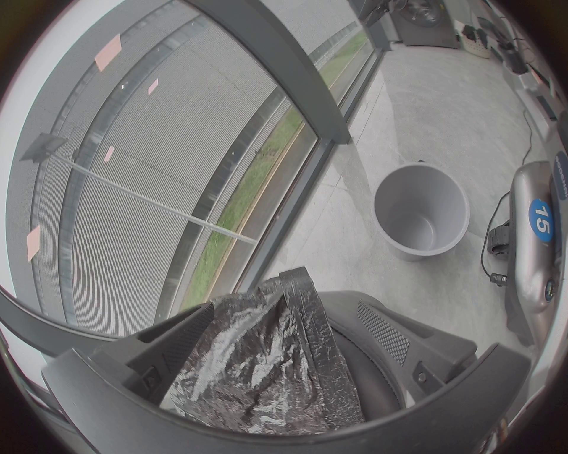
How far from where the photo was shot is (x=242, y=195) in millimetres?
642

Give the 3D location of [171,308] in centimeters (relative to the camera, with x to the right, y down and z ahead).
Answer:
(-53.6, 38.2, 57.9)

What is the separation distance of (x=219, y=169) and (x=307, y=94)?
49.1 centimetres

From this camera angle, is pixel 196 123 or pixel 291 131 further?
pixel 291 131

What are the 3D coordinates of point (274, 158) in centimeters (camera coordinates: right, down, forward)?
(-4.2, -32.2, 67.9)

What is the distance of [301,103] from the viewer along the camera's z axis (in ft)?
1.932

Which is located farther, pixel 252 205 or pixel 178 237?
pixel 252 205

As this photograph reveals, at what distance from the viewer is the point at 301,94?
536 millimetres

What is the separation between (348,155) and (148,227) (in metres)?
0.920

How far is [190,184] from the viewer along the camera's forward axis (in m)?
0.488

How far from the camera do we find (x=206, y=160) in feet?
1.626

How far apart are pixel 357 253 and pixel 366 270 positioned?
70 mm

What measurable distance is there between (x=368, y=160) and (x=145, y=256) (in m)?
1.019

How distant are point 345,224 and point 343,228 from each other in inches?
0.65

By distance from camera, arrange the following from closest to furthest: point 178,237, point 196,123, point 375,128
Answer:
point 196,123, point 178,237, point 375,128

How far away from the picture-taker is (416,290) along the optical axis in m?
0.371

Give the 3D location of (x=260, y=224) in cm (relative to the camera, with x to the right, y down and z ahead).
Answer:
(-11.9, -1.6, 76.3)

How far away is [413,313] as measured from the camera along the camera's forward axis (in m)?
0.349

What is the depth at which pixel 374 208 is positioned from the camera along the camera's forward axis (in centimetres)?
31.7

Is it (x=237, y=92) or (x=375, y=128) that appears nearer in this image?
(x=237, y=92)

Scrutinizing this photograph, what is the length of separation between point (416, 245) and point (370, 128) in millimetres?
644

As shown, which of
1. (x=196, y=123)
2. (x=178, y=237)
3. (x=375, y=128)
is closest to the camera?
(x=196, y=123)

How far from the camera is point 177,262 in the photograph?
0.548 m
